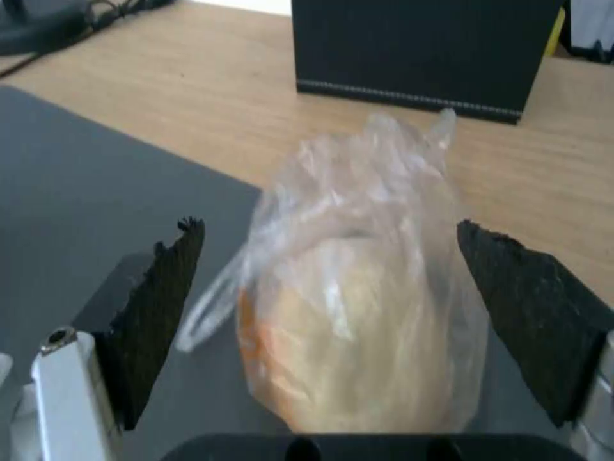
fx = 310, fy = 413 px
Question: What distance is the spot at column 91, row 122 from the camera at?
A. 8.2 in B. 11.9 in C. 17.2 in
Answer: B

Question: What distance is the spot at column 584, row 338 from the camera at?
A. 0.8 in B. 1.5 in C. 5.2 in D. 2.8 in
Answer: D

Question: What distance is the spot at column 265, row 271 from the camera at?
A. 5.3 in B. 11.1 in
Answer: A

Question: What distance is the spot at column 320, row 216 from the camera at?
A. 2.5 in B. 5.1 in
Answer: B

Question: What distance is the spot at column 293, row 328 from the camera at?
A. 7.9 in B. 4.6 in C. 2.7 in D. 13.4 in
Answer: B

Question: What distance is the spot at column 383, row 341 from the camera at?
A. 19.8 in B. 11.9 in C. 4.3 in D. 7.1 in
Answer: C

